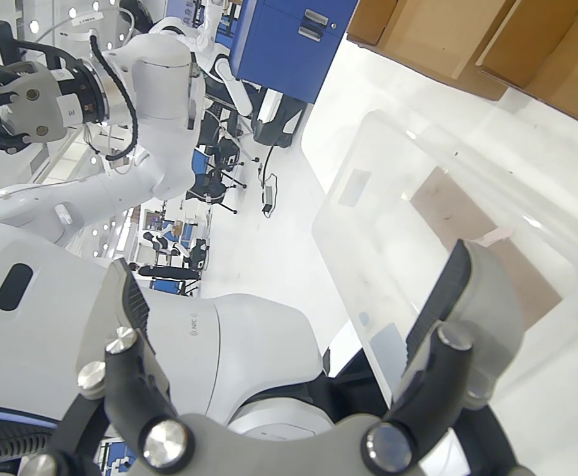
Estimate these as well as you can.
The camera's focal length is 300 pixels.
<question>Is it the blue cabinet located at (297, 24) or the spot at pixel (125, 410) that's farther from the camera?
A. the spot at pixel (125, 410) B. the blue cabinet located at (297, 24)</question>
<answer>B.</answer>
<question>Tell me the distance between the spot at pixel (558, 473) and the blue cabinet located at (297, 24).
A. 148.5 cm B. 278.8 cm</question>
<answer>A.</answer>
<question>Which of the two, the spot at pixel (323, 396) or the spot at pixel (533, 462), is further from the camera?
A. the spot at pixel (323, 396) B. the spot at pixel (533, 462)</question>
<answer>A.</answer>
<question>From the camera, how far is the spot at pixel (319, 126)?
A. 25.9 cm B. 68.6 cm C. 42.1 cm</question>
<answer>B.</answer>
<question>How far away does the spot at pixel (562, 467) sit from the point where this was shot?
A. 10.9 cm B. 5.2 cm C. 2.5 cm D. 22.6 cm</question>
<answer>D.</answer>
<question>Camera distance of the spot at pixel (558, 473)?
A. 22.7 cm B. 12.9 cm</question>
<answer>A.</answer>
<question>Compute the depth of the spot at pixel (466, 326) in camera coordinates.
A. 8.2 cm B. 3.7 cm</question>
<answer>A.</answer>
